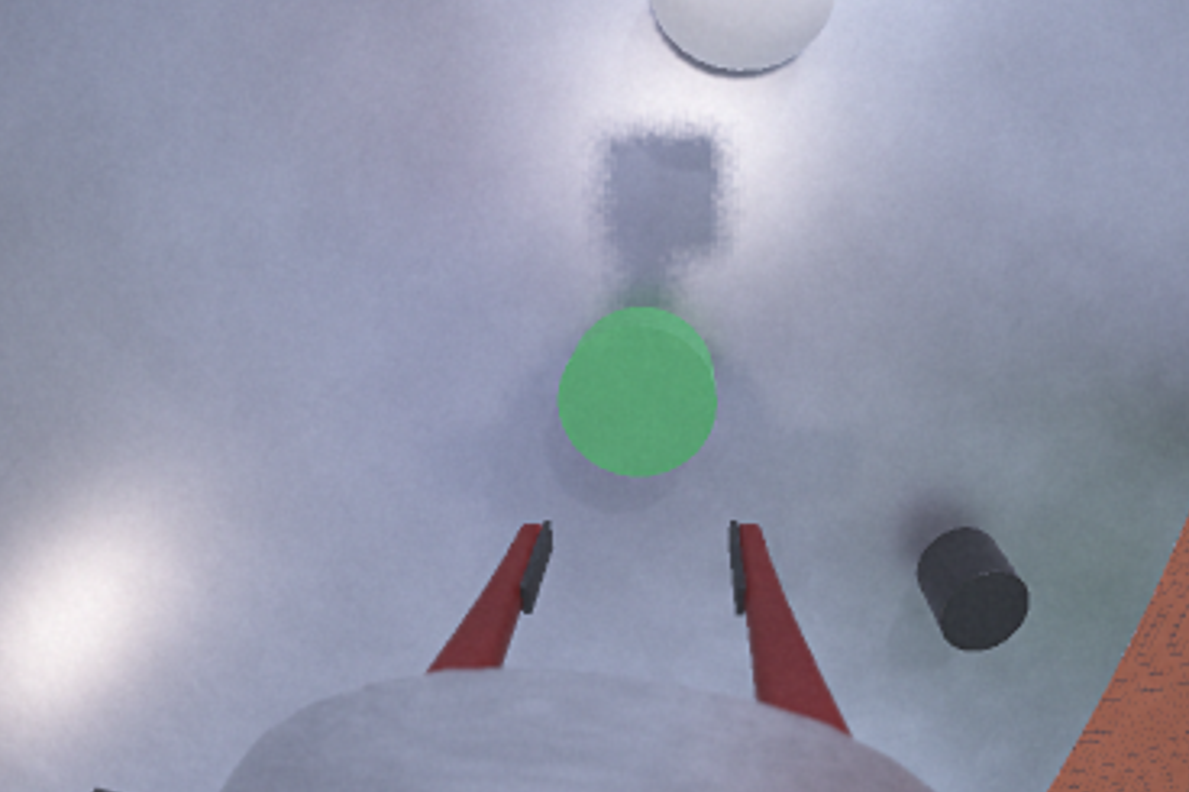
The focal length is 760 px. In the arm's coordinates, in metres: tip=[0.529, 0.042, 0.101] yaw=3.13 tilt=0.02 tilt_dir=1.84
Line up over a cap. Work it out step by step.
Cap: at (638, 392)
Where the gripper would land: (658, 373)
Offset right in the picture ≈ -0.007 m
Offset up in the picture ≈ -0.007 m
Picture right, in the arm's axes = (cos(yaw), sin(yaw)) = (cos(3.13), sin(3.13)) = (-1.000, 0.012)
Picture up, in the arm's axes = (-sin(yaw), cos(yaw)) = (-0.012, -1.000)
Move = offset right · picture right + offset up · picture up = -0.007 · (-1.000, 0.012) + (-0.007) · (-0.012, -1.000) = (0.007, 0.007) m
New position = tip + move = (0.529, 0.042) + (0.007, 0.007) = (0.536, 0.049) m
Length of the move = √(0.007² + 0.007²) = 0.010 m
Lined up to begin with (within 0.02 m)? 0.010 < 0.02, so yes
